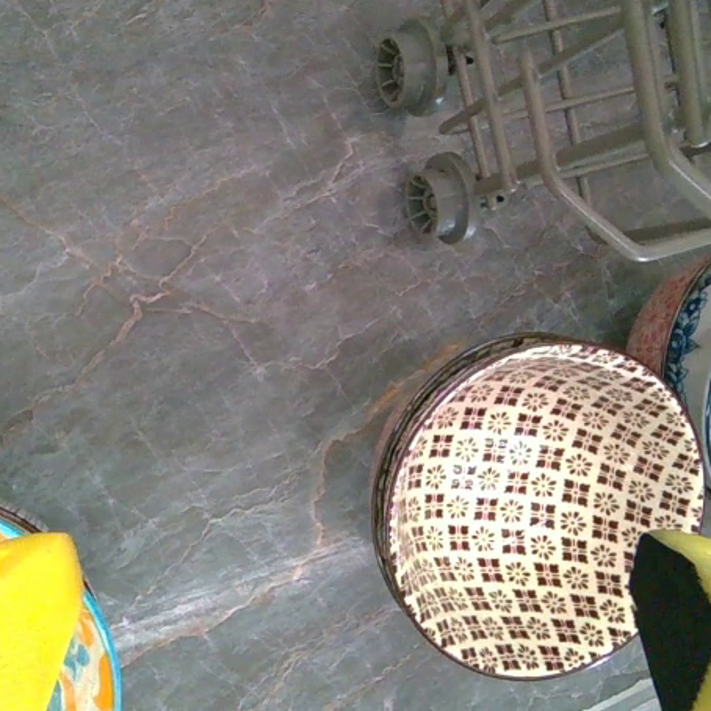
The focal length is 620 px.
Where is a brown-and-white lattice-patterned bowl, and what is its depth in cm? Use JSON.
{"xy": [528, 467], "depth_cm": 25.5}
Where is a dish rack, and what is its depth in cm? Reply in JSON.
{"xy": [702, 101], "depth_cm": 11.7}
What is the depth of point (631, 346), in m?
0.261
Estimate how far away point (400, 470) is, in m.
0.188
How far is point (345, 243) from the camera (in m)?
0.254
